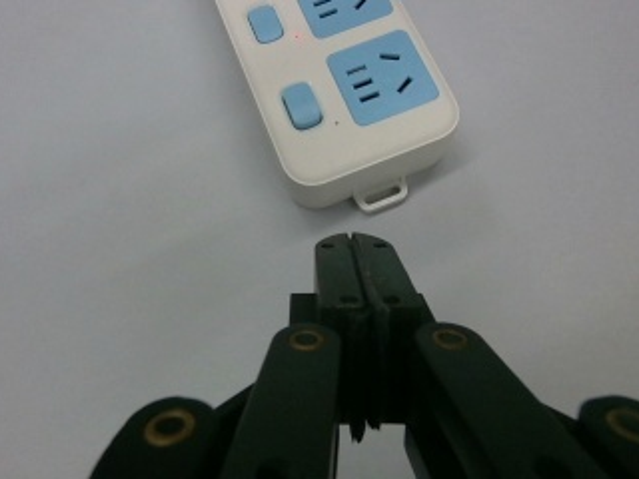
Q1. Guess how far the spot at (90, 380) is from the lens.
A. 35 cm
B. 17 cm
A1. B. 17 cm

Q2. Figure out whether the spot at (244, 182) or the power strip at pixel (362, 110) is nearer the camera.
A. the spot at (244, 182)
B. the power strip at pixel (362, 110)
A2. B. the power strip at pixel (362, 110)

Q3. I'd like the distance from the camera to the spot at (344, 196).
A. 17 cm
B. 37 cm
A3. A. 17 cm

Q4. I wonder if the spot at (4, 128) is further away from the camera than the spot at (356, 42).
A. Yes
B. No
A4. A. Yes

